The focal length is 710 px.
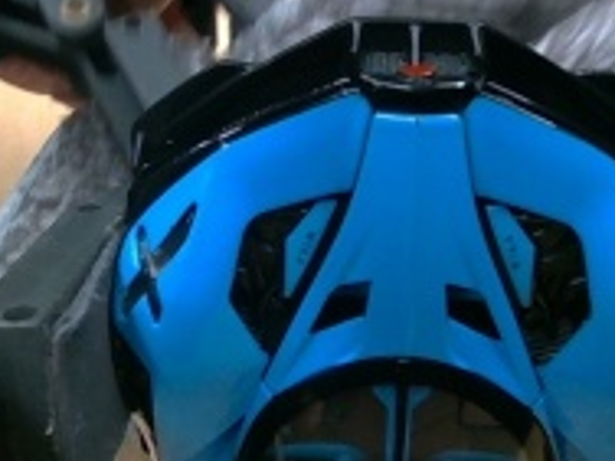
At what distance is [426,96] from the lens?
0.221 ft

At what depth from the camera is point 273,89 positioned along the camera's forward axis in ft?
0.239

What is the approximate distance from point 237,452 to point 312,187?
0.029 meters

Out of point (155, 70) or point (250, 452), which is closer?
point (250, 452)

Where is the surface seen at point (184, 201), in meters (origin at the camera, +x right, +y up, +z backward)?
(-0.012, 0.003, -0.073)

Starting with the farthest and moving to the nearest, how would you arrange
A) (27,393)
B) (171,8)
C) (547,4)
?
(171,8)
(547,4)
(27,393)

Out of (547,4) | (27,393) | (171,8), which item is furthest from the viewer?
(171,8)

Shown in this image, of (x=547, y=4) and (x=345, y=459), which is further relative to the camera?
(x=547, y=4)

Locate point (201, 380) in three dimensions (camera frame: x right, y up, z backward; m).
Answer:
(-0.011, -0.015, -0.075)

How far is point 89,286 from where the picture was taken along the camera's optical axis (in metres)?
0.074

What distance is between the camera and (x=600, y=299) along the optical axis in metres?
0.072

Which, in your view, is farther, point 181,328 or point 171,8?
point 171,8

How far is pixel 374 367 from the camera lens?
2.88 inches

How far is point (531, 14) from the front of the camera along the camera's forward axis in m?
0.098

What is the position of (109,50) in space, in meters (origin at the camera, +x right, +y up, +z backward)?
(-0.034, 0.031, -0.120)

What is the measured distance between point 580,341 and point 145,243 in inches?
1.81

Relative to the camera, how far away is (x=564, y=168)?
0.231 feet

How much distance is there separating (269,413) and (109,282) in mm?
22

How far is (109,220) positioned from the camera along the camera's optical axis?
8.5 centimetres

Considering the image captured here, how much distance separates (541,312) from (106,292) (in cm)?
4.6

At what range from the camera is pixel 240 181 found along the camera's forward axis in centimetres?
7.2
